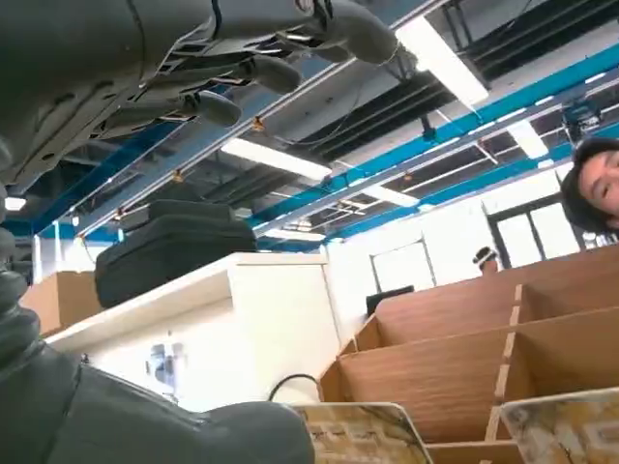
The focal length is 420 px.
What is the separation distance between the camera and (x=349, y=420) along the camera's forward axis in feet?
0.357

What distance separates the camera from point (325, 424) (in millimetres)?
114

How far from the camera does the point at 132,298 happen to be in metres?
0.735

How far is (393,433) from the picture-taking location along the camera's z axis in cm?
10.5

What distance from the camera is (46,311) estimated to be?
3.142 ft
